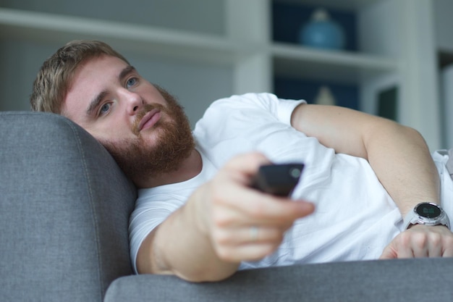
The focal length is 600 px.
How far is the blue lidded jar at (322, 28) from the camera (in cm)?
331.2
